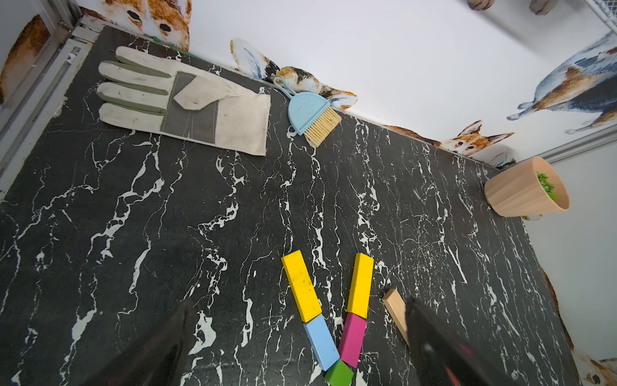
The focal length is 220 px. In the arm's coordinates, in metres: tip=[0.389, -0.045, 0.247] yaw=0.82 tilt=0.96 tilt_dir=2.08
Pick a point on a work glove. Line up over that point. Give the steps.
Work glove: at (186, 104)
Spot straight below the gripper: (232, 299)
Offset right in the image ≈ -0.107 m
Offset up in the image ≈ 0.268 m
Image right, in the arm's axes = (cos(yaw), sin(yaw)) = (cos(0.82), sin(0.82)) = (0.682, 0.731)
Image up, in the arm's axes = (-sin(yaw), cos(yaw)) = (-0.731, 0.682)
Move = offset right · image right + offset up · image up = -0.107 · (0.682, 0.731) + 0.268 · (-0.731, 0.682) = (-0.269, 0.105) m
Goal = tip + move = (0.389, -0.045) + (-0.269, 0.105) = (0.120, 0.060) m
Distance to move = √((-0.269)² + 0.105²) = 0.289 m
Lined up already (within 0.02 m)? 0.289 ≥ 0.02, so no
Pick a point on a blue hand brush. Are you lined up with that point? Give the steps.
Blue hand brush: at (308, 112)
Spot straight below the gripper: (232, 299)
Offset right in the image ≈ 0.109 m
Offset up in the image ≈ 0.329 m
Image right, in the arm's axes = (cos(yaw), sin(yaw)) = (cos(0.82), sin(0.82)) = (0.682, 0.731)
Image up, in the arm's axes = (-sin(yaw), cos(yaw)) = (-0.731, 0.682)
Move = offset right · image right + offset up · image up = 0.109 · (0.682, 0.731) + 0.329 · (-0.731, 0.682) = (-0.166, 0.304) m
Goal = tip + move = (0.389, -0.045) + (-0.166, 0.304) = (0.223, 0.259) m
Distance to move = √((-0.166)² + 0.304²) = 0.346 m
Lined up (within 0.02 m)? 0.346 ≥ 0.02, so no
